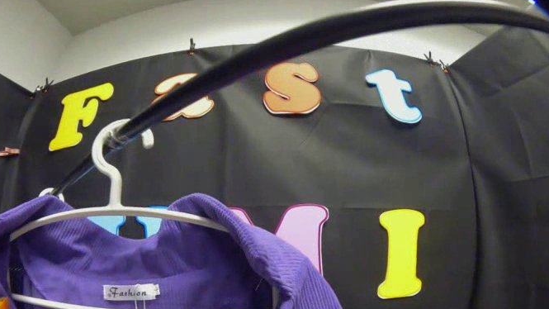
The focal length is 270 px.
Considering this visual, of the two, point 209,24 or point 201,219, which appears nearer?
point 201,219

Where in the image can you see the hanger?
(103, 164)

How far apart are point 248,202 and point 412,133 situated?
66.0 cm

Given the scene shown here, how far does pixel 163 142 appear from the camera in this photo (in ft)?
2.636

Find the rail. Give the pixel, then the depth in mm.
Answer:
[338, 30], 118 mm

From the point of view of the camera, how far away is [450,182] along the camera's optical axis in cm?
80.9

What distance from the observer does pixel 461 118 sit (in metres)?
0.957

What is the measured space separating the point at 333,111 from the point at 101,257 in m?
0.850

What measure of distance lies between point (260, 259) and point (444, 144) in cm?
100.1

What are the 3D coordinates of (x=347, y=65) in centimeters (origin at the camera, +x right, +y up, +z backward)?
(30.3, 43.7, -103.3)

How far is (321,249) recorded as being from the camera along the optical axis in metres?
0.684

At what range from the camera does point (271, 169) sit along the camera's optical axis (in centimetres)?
78.8

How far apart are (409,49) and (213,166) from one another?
128.7 cm

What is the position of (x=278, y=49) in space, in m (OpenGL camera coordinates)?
(0.003, 0.065, -0.134)

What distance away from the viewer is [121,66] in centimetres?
95.0

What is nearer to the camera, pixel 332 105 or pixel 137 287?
pixel 137 287

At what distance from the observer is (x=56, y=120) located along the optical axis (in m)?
0.817

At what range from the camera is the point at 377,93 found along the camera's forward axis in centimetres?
96.9

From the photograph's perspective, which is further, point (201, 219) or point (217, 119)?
point (217, 119)
